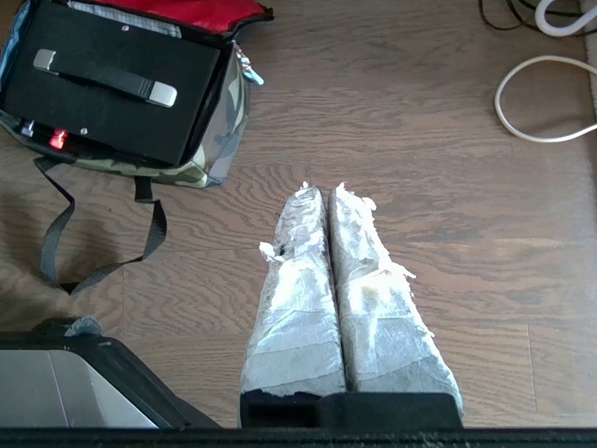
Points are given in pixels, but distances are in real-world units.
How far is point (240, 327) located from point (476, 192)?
422 mm

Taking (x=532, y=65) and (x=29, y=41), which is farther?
(x=532, y=65)

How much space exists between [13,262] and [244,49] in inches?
20.25

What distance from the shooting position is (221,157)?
59.8 centimetres

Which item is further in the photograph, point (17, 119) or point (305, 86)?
point (305, 86)

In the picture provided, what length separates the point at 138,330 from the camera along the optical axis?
0.618 metres

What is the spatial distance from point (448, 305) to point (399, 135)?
0.276 meters

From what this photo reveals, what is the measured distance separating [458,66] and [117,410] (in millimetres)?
673

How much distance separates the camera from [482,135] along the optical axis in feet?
2.115

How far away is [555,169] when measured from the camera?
0.635 meters

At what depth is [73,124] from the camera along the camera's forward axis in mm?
511

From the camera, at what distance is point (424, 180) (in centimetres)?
63.7

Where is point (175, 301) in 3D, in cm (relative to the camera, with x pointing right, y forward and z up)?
(-19.3, 62.2, -12.1)

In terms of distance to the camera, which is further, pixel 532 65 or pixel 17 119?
pixel 532 65

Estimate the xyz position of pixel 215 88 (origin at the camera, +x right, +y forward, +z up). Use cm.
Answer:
(-10.6, 50.7, 17.2)

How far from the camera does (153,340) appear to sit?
61.6 cm

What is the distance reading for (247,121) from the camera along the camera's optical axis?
659mm

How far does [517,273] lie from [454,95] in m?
0.296

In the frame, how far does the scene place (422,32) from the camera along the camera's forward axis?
672 millimetres

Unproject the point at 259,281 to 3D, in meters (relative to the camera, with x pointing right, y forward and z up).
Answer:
(-0.062, 0.621, -0.089)

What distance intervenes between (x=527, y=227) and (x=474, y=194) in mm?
93
